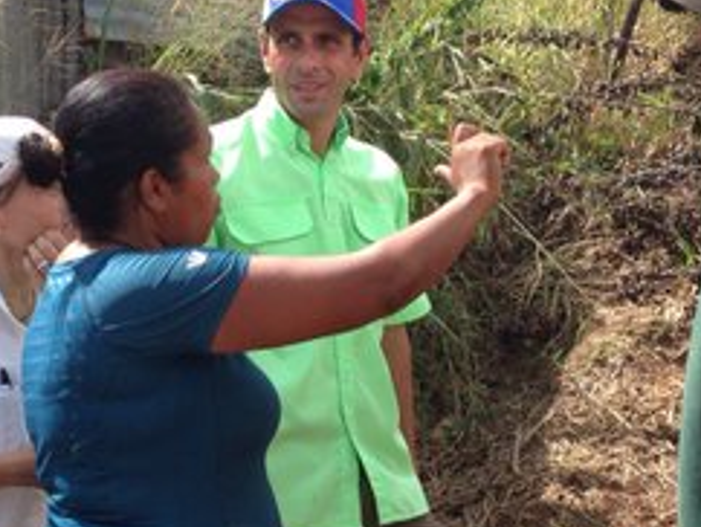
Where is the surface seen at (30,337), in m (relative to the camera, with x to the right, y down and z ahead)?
(-0.49, 0.11, 2.33)

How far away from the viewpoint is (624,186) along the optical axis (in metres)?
6.25

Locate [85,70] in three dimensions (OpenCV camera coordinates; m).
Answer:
(-1.22, -0.88, 7.11)

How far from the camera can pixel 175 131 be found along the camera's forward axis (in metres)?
2.30

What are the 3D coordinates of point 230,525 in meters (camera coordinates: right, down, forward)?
(-0.17, 0.38, 2.22)

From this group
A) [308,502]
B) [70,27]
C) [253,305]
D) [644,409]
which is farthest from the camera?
[70,27]

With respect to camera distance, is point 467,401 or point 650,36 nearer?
point 467,401

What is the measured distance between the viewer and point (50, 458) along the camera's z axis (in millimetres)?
2255

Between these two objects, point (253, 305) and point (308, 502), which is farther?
point (308, 502)

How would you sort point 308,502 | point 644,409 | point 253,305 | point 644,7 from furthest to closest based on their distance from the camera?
1. point 644,7
2. point 644,409
3. point 308,502
4. point 253,305

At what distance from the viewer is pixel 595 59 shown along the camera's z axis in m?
7.21

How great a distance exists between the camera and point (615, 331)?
571 cm

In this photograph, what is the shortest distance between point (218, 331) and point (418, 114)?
4.24 meters

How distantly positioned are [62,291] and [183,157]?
269mm

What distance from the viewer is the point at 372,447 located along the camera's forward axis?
3161 mm

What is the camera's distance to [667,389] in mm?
5381

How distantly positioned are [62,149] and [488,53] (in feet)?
15.3

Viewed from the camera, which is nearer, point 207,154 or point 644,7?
point 207,154

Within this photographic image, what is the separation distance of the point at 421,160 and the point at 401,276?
12.4 ft

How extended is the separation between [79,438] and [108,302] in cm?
20

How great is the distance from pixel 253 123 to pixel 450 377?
2.61m

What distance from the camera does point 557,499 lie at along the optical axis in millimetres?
5012

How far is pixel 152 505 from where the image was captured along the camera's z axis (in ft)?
7.14
